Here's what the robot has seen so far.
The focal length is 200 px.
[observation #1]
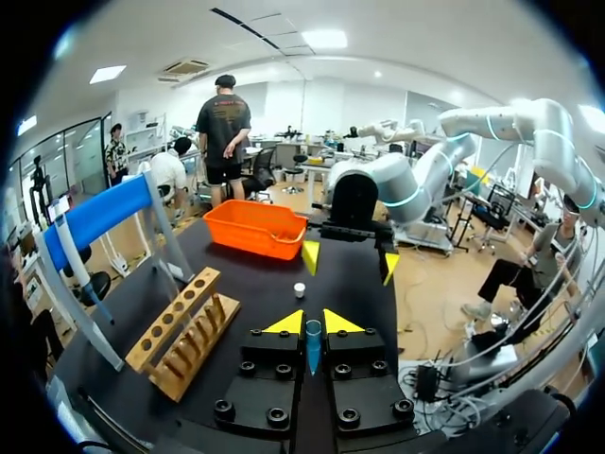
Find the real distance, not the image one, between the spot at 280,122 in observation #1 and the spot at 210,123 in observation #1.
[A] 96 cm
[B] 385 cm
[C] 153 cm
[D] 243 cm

[B] 385 cm

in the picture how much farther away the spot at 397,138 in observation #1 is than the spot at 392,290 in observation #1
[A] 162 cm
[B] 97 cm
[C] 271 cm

[B] 97 cm

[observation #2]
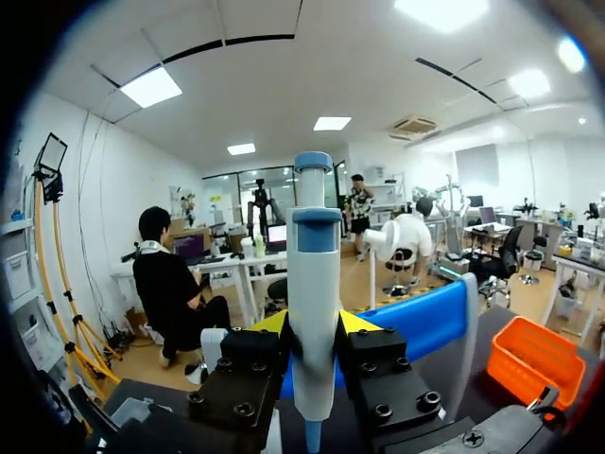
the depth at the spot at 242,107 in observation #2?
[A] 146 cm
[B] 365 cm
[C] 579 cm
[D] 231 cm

[D] 231 cm

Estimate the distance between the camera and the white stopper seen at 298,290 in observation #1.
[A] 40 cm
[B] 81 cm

[A] 40 cm

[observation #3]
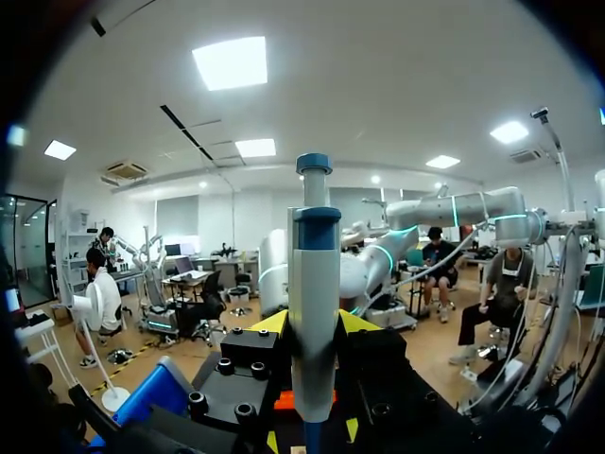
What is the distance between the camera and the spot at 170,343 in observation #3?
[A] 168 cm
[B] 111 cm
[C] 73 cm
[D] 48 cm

[A] 168 cm

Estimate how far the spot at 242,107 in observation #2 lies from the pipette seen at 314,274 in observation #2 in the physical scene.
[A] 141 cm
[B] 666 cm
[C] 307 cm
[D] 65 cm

[C] 307 cm

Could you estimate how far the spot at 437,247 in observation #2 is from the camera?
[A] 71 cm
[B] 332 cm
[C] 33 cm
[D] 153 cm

[B] 332 cm

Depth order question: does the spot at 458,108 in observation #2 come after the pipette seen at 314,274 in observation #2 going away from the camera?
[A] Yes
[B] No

[A] Yes

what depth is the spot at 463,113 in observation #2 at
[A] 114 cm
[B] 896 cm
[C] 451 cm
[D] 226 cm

[D] 226 cm

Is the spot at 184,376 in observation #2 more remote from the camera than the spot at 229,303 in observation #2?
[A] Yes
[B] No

[B] No

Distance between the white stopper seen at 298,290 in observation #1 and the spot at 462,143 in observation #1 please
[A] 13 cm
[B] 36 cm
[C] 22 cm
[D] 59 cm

[D] 59 cm

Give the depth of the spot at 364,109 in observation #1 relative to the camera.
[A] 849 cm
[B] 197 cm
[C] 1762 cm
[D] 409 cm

[D] 409 cm

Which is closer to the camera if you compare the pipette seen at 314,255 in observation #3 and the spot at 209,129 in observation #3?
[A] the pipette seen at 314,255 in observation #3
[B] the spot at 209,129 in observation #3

[A] the pipette seen at 314,255 in observation #3

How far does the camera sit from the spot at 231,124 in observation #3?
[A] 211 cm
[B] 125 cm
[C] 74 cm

[A] 211 cm

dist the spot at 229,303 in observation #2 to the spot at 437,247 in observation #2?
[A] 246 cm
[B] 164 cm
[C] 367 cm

[C] 367 cm

